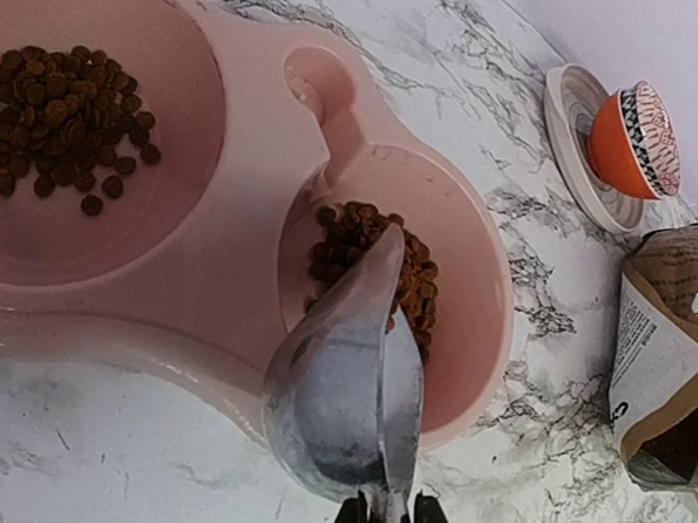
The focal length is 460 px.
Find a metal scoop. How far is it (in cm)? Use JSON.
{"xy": [345, 376], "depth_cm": 9.8}
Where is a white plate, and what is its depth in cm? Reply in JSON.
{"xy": [575, 98], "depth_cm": 43.4}
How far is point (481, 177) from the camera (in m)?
0.318
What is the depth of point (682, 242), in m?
0.389
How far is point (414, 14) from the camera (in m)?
0.310
